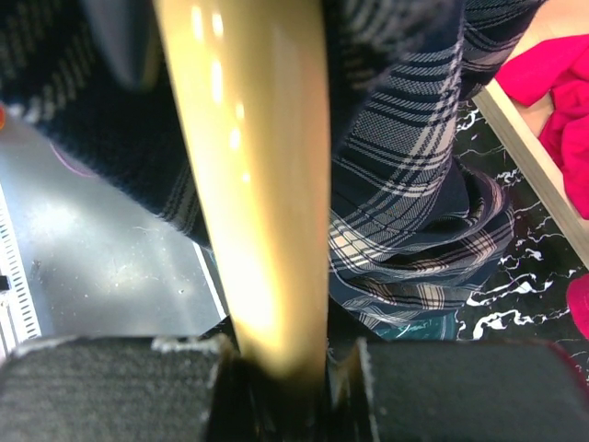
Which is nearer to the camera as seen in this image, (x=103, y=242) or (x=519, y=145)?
(x=519, y=145)

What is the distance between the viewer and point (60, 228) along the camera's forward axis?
65.4 cm

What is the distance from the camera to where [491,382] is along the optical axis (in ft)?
0.10

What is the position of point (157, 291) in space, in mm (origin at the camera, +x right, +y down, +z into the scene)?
(-234, 111, 599)

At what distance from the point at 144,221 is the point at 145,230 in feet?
0.05

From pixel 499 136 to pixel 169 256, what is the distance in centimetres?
54.1

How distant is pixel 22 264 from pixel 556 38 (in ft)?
3.14

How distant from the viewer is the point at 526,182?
502 mm

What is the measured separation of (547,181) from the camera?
46.2 centimetres

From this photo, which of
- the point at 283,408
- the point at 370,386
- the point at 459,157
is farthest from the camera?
the point at 459,157

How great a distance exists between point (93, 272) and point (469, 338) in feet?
2.02

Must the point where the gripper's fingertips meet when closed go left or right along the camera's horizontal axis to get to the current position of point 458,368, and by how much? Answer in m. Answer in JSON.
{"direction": "right", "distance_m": 0.016}

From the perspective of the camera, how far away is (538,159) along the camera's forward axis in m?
0.46

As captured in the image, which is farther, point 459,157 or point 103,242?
point 103,242

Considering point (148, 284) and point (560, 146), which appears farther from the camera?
point (148, 284)

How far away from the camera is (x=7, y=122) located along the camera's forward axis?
2.318 feet

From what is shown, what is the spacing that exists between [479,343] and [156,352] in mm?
30

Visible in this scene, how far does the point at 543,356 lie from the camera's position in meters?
0.03

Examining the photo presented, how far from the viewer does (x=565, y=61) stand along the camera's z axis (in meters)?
0.47

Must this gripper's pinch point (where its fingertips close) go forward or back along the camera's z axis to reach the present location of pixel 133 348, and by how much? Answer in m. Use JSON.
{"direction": "back", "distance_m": 0.116}

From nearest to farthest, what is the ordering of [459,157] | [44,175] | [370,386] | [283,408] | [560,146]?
[370,386] < [283,408] < [560,146] < [459,157] < [44,175]

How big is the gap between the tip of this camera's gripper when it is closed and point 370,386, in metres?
0.11

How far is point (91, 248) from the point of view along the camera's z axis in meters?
0.64

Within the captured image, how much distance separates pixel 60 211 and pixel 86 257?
10.7cm

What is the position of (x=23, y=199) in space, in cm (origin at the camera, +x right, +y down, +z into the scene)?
(-52.3, -4.9, 67.8)

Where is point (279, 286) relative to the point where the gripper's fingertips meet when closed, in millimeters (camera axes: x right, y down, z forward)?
(-1, -9, -89)

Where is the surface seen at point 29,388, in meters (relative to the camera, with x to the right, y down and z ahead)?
(-0.024, 0.014, 0.031)
